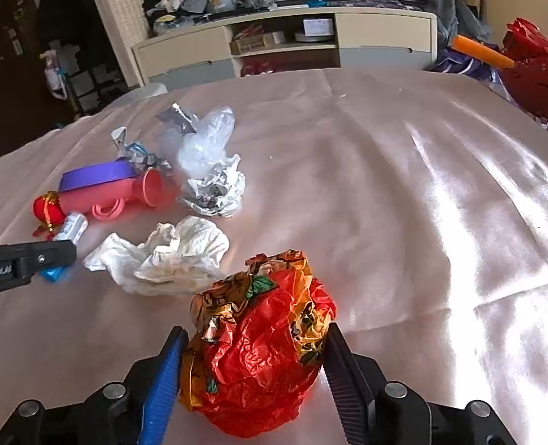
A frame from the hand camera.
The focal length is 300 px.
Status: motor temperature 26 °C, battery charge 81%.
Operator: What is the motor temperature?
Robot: The motor temperature is 26 °C.
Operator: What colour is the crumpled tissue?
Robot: White
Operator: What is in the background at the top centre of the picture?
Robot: It is a piece of furniture with drawers and an open shelf.
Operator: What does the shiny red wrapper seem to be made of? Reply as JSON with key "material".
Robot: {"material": "foil"}
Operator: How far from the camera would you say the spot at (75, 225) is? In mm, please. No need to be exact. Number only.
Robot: 197
